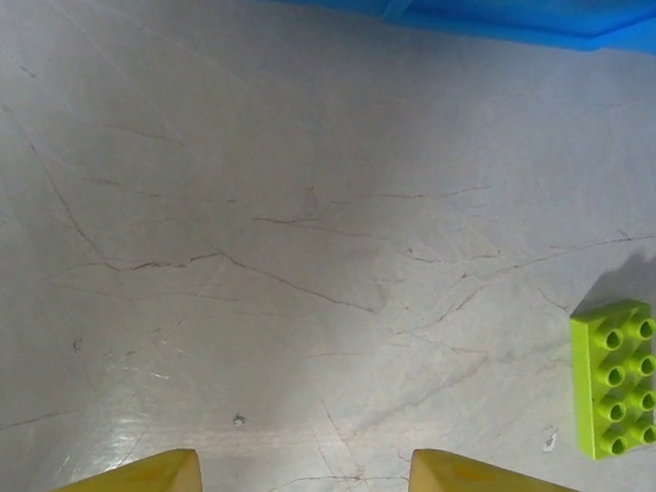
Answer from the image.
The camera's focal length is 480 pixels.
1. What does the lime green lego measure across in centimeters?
3.4 cm
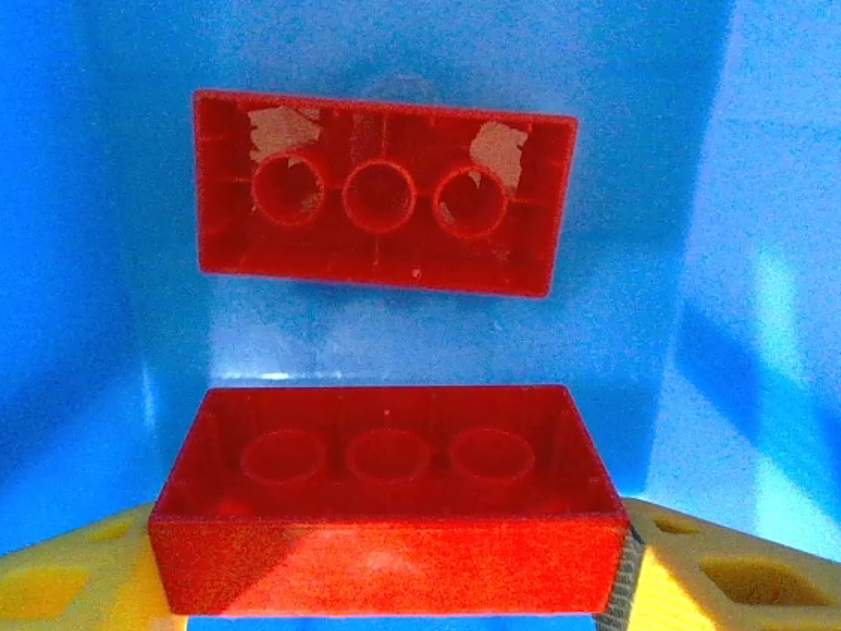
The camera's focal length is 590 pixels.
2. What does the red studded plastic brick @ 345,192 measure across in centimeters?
3.1 cm
